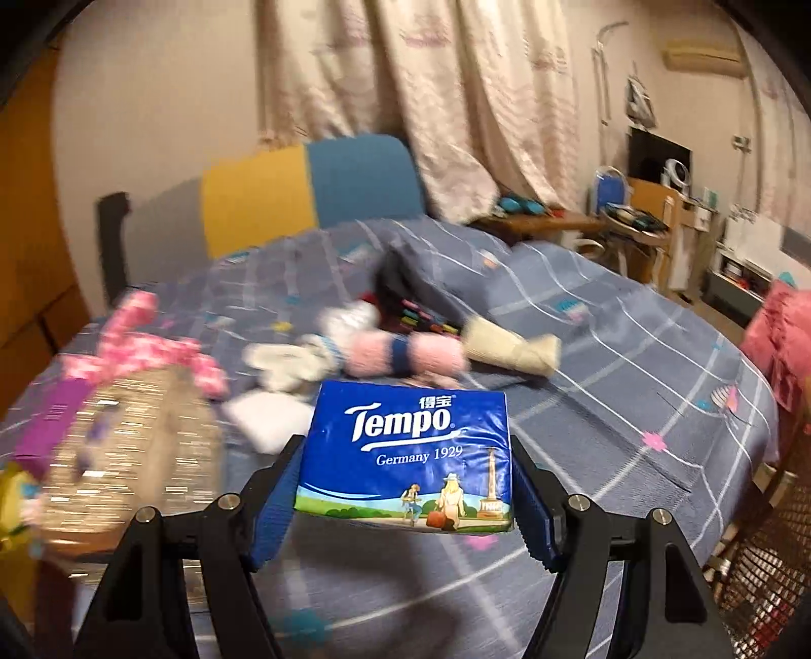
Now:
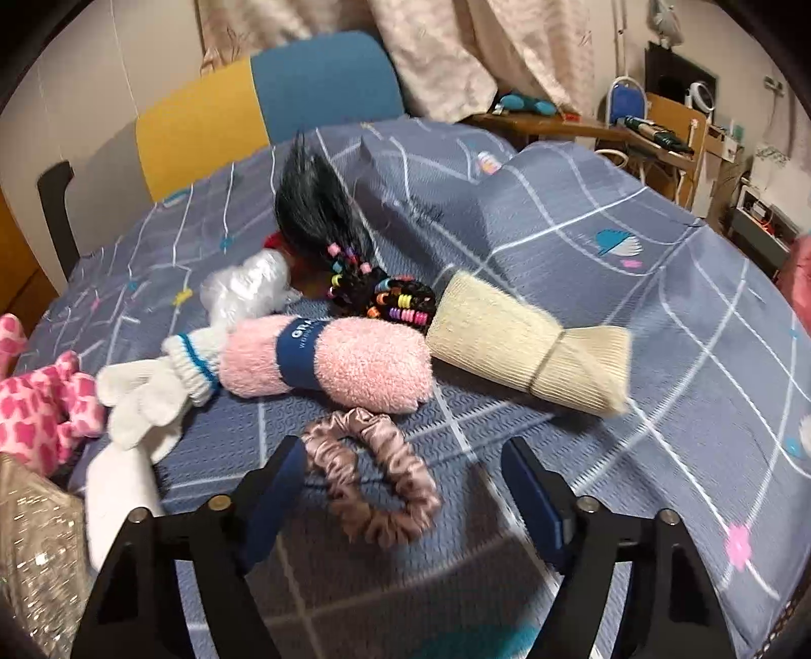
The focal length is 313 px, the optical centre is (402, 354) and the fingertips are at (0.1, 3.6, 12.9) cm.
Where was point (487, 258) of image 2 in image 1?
[487, 316]
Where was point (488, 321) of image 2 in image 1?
[488, 337]
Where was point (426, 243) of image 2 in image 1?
[453, 306]
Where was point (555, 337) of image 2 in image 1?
[521, 342]
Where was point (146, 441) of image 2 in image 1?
[289, 391]
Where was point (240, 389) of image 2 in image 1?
[357, 366]
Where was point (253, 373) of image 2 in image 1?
[367, 357]
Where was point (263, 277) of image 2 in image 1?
[365, 315]
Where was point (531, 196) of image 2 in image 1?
[515, 282]
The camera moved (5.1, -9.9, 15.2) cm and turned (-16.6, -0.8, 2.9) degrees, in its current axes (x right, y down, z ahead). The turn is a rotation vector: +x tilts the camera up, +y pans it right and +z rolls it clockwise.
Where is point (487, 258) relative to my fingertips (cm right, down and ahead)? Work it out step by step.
In image 1: (487, 316)
Lens distortion: too large to triangulate
Depth by eye ≈ 22.4 cm
Right of the camera ≈ 6.5 cm
Down from the camera ≈ -7.3 cm
From the fingertips = (right, down, depth) - fingertips = (6.5, -7.3, 22.4) - (0.1, 3.6, 12.9) = (6.4, -10.9, 9.5) cm
Between the fingers? no
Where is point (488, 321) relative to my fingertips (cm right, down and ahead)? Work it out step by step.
In image 1: (488, 337)
Lens distortion: small
With the camera's turn undone = (488, 337) rotated by (16.6, 0.8, -2.9) degrees = (495, 237)
Disparity in y = 237 - 321 = -84 px
Pixels from centre = 237 - 354 = -117 px
Depth = (focal length * move down - pixels from centre * move ahead) / disparity = (313 * (-9.9) - (-117) * 15.2) / (-84) = (-3098.7 - (-1778.4)) / (-84) = -1320.3 / (-84) = 15.7 cm
Right of the camera = (x - centre x) * depth / focal length = (488 - 402) * 15.7 / 313 = 4.3 cm
Down from the camera = (y - centre y) * depth / focal length = (321 - 354) * 15.7 / 313 = -1.7 cm
From the fingertips = (right, down, depth) - fingertips = (4.3, -1.7, 15.7) - (0.1, 3.6, 12.9) = (4.2, -5.3, 2.8) cm
Between the fingers? no
